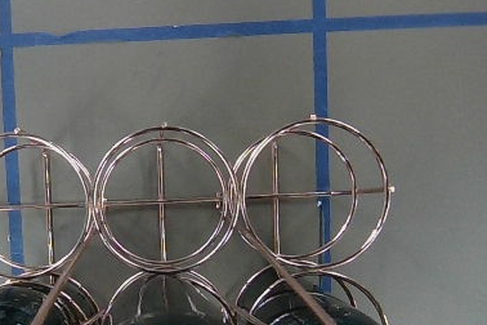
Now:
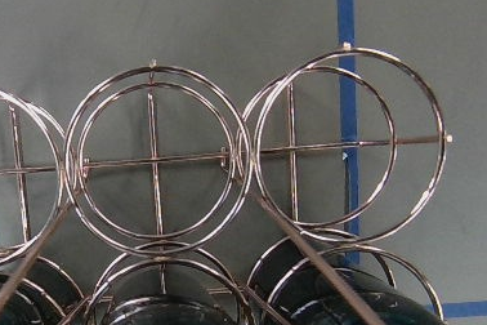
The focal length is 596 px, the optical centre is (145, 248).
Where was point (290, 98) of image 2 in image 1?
[274, 155]
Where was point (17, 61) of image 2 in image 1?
[51, 117]
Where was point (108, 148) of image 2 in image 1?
[123, 190]
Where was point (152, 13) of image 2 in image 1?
[163, 83]
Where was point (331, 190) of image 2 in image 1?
[307, 231]
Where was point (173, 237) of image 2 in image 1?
[175, 263]
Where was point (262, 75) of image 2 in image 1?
[251, 136]
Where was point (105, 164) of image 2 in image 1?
[119, 203]
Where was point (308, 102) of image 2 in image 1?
[290, 159]
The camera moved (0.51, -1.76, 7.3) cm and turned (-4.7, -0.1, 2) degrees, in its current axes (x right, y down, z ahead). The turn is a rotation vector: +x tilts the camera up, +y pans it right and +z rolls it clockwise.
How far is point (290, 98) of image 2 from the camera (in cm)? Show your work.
Match in image 1: (274, 155)
Lens distortion: small
Without the rotation = (274, 155) rotated by (4.7, 0.1, -2) degrees = (273, 100)
Disparity in x = 273 - 290 = -17 px
Pixels from centre = 273 - 145 = 128 px
Depth = (focal length · move right - pixels from centre · move ahead) / disparity = (596 · 0.51 - 128 · 7.3) / (-17) = (303.96 - 934.4) / (-17) = -630.44 / (-17) = 37.1 cm
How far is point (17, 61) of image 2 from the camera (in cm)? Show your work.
Match in image 1: (51, 117)
Lens distortion: small
Without the rotation = (51, 117) rotated by (4.7, 0.1, -2) degrees = (45, 68)
Disparity in x = 45 - 17 = 28 px
Pixels from centre = 45 - 145 = -100 px
Depth = (focal length · move right - pixels from centre · move ahead) / disparity = (596 · 0.51 - (-100) · 7.3) / 28 = (303.96 - (-730)) / 28 = 1033.96 / 28 = 36.9 cm
